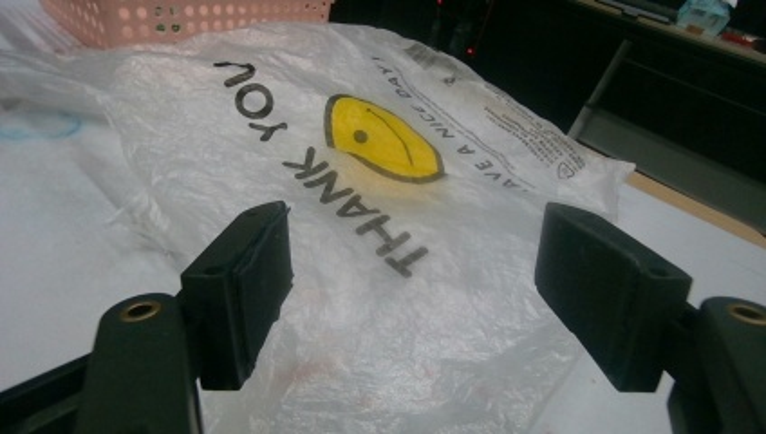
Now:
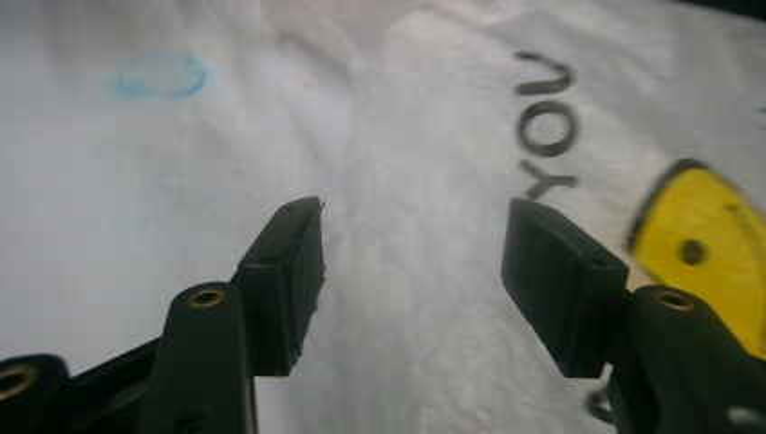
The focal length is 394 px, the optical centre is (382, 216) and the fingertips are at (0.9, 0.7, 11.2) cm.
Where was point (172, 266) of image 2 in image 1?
[68, 237]
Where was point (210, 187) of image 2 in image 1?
[95, 188]
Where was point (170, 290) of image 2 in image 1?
[69, 250]
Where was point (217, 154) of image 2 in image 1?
[99, 169]
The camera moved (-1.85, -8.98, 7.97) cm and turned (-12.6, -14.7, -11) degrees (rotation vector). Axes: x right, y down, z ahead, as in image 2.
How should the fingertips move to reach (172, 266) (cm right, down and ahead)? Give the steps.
Same point in image 1: (68, 237)
Lens distortion: small
Corrected for the turn = (68, 237) rotated by (12.6, 14.7, 11) degrees = (211, 109)
Disparity in y = 109 - 266 = -157 px
Pixels from centre = 109 - 216 = -107 px
Depth = (focal length * move down - pixels from centre * move ahead) / disparity = (394 * (-8.98) - (-107) * 7.97) / (-157) = (-3538.12 - (-852.79)) / (-157) = -2685.33 / (-157) = 17.1 cm
Right of the camera = (x - centre x) * depth / focal length = (172 - 382) * 17.1 / 394 = -9.1 cm
Down from the camera = (y - centre y) * depth / focal length = (266 - 216) * 17.1 / 394 = 2.2 cm
Offset = (right, down, depth) - fingertips = (-9.1, 2.2, 17.1) - (0.9, 0.7, 11.2) = (-10.0, 1.5, 5.9) cm
Between the fingers? no
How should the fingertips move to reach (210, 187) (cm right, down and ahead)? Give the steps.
Same point in image 1: (95, 188)
Lens distortion: small
Corrected for the turn = (95, 188) rotated by (12.6, 14.7, 11) degrees = (235, 67)
Disparity in y = 67 - 187 = -120 px
Pixels from centre = 67 - 216 = -149 px
Depth = (focal length * move down - pixels from centre * move ahead) / disparity = (394 * (-8.98) - (-149) * 7.97) / (-120) = (-3538.12 - (-1187.53)) / (-120) = -2350.59 / (-120) = 19.6 cm
Right of the camera = (x - centre x) * depth / focal length = (210 - 382) * 19.6 / 394 = -8.6 cm
Down from the camera = (y - centre y) * depth / focal length = (187 - 216) * 19.6 / 394 = -1.4 cm
Offset = (right, down, depth) - fingertips = (-8.6, -1.4, 19.6) - (0.9, 0.7, 11.2) = (-9.5, -2.1, 8.4) cm
Between the fingers? no
